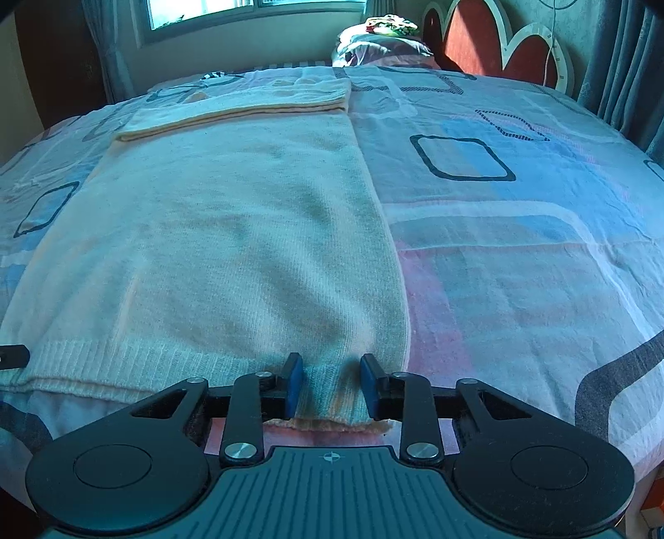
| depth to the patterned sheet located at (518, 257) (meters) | 0.211 |
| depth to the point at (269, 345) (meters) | 0.168 |
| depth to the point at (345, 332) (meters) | 0.171 |
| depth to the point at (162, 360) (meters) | 0.158 |
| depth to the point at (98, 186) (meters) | 0.298 |
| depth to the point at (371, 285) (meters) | 0.192 |
